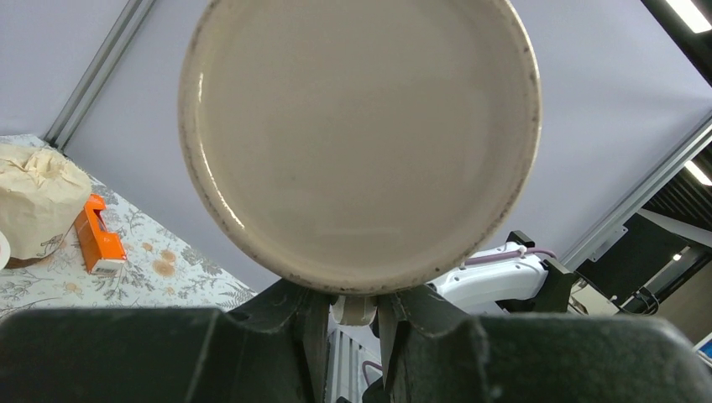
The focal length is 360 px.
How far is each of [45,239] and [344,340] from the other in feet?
2.00

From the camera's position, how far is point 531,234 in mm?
833

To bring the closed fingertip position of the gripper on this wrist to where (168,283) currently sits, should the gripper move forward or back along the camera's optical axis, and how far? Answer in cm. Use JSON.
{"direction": "forward", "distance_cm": 46.3}

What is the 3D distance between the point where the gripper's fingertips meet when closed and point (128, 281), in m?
0.55

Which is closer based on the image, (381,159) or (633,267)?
(381,159)

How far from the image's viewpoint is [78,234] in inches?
21.88

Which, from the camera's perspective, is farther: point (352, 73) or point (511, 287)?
point (511, 287)

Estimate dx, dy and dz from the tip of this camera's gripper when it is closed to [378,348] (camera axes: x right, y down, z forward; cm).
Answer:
(5.3, 34.0, 75.2)

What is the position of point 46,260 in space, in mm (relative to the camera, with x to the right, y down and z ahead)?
(-424, 75, 486)

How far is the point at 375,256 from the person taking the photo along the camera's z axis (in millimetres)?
86

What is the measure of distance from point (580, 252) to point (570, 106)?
1.107 feet

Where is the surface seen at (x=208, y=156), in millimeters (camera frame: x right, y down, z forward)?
(-33, -11, 80)

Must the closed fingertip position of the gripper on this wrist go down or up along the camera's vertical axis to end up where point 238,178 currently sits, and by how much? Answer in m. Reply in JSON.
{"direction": "up", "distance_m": 0.025}

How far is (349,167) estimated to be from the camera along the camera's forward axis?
8.2 centimetres

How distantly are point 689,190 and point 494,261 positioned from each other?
3629 mm

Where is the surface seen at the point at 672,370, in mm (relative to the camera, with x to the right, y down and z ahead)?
(27, 14, 30)

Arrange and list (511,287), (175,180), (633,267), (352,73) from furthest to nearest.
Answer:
(633,267)
(175,180)
(511,287)
(352,73)

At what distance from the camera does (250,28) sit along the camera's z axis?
0.251 ft

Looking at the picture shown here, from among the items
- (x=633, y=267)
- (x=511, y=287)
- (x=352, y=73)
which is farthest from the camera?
(x=633, y=267)

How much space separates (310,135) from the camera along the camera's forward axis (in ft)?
0.27

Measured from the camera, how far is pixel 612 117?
765 millimetres

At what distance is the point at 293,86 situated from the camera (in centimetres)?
7.9

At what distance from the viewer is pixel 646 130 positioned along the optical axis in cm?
77.8

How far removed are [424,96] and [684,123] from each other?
1.00 metres

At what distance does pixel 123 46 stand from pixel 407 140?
2.732 feet

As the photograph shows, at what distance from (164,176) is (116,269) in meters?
0.30

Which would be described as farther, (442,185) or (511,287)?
(511,287)
